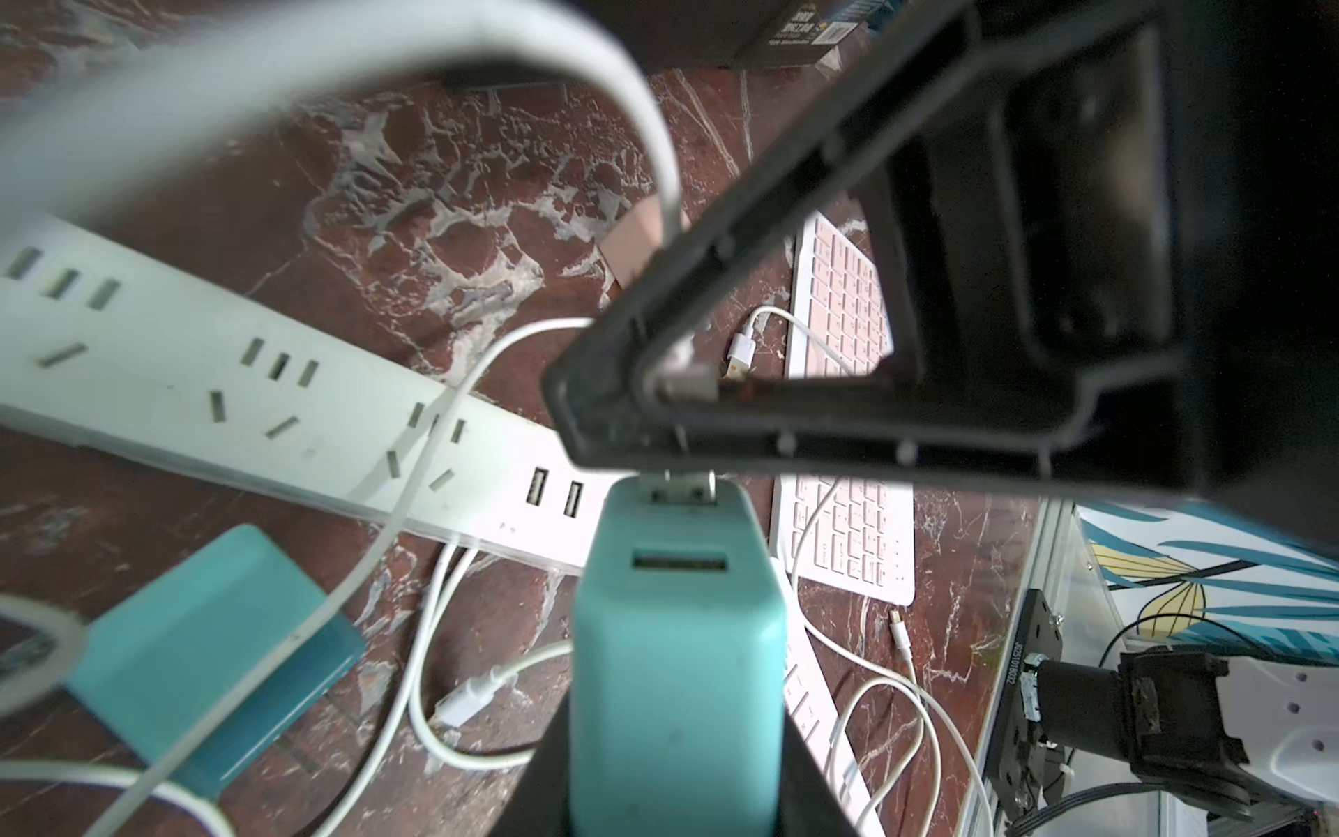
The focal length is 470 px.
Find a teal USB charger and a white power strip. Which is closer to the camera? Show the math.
Teal USB charger: at (681, 605), depth ≈ 5.3 cm
White power strip: at (150, 367), depth ≈ 11.1 cm
Compare the depths: 5.3 < 11.1
Answer: teal USB charger
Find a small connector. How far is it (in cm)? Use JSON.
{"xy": [467, 702], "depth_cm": 14.9}
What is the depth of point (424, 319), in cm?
17.6
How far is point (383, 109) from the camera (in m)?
0.180
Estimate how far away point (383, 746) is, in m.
0.144
